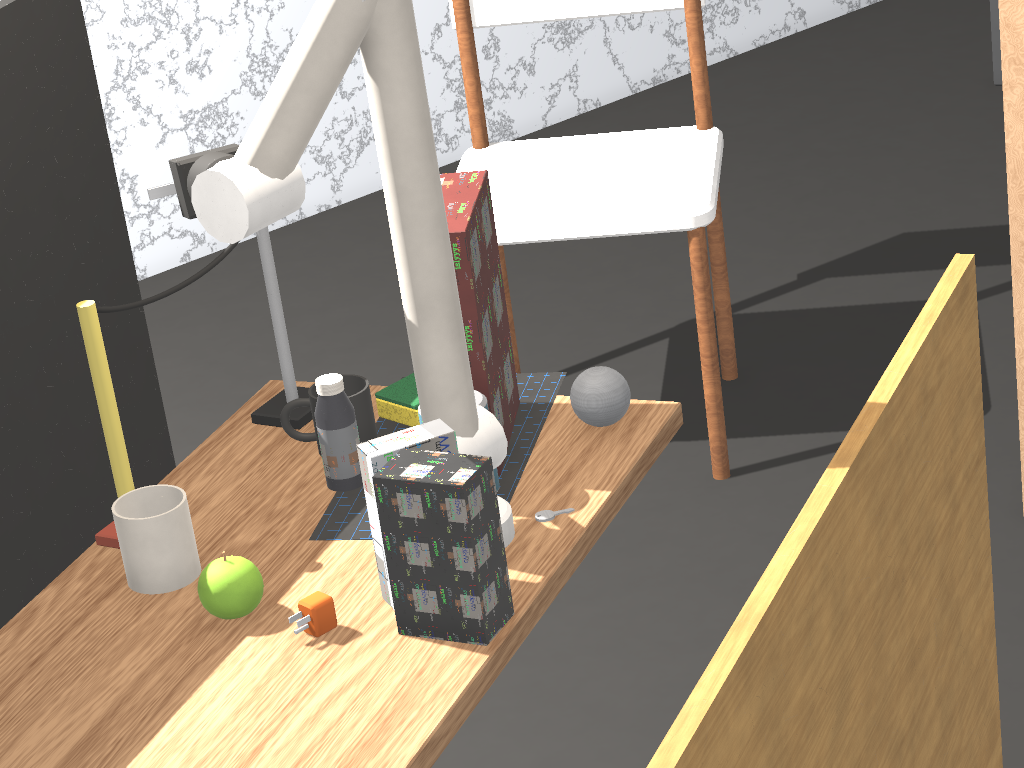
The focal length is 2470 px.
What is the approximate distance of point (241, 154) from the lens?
7.557 feet

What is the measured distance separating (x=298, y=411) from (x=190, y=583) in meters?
0.377

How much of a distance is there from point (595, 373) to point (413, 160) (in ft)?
1.535

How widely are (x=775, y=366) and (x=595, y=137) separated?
53.1cm

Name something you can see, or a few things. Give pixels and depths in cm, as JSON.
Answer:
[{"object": "ball", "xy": [600, 396], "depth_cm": 272.8}, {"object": "bottle", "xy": [337, 434], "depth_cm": 267.4}]

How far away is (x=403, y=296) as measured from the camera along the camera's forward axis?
95.81 inches

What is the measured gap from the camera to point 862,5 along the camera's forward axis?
624.0cm

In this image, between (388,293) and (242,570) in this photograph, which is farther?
(388,293)

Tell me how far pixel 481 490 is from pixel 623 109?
3.511 meters

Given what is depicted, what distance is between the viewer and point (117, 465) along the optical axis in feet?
8.612

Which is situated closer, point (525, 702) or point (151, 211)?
point (525, 702)

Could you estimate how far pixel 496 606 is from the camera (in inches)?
93.29

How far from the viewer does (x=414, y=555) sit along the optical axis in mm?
2348

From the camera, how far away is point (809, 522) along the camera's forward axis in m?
2.107

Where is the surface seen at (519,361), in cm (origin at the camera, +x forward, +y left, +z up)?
(449.4, -1.4, 4.1)

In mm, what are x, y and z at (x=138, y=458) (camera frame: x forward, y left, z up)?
(3059, 462, -92)

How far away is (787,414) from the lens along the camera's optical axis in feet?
13.613
